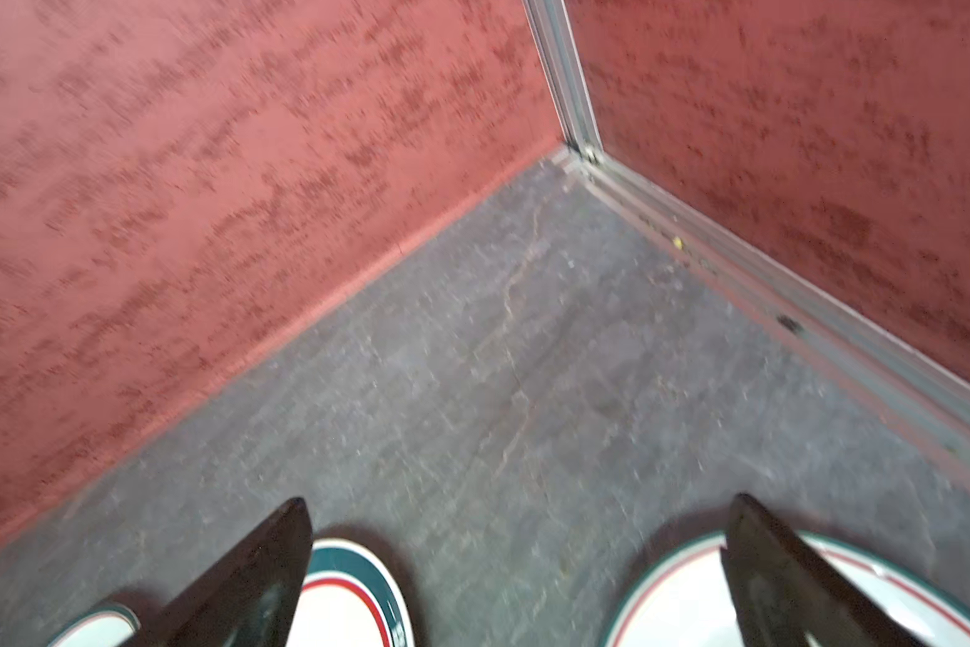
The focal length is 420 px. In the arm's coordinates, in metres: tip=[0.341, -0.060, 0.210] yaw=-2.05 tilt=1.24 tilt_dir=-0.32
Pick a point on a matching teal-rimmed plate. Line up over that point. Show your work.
Matching teal-rimmed plate: pixel (675, 629)
Spot straight below the gripper: (654, 622)
Gap right in the image ≈ 0.010 m
Gap up in the image ≈ -0.003 m
Image right, in the arm's axes = (cos(yaw), sin(yaw)) = (cos(-2.05), sin(-2.05)) = (-0.461, -0.887)
Image up, in the arm's axes = (-sin(yaw), cos(yaw)) = (0.887, -0.461)
Move = gap right × image right + gap up × image up = 0.010 × (-0.461, -0.887) + (-0.003) × (0.887, -0.461) = (-0.007, -0.007) m
Target = tip + move = (0.341, -0.060) + (-0.007, -0.007) = (0.334, -0.067) m
Length of the move = √((-0.007)² + (-0.007)²) = 0.010 m
Already lined up (within 0.02 m)? 0.010 < 0.02, so yes
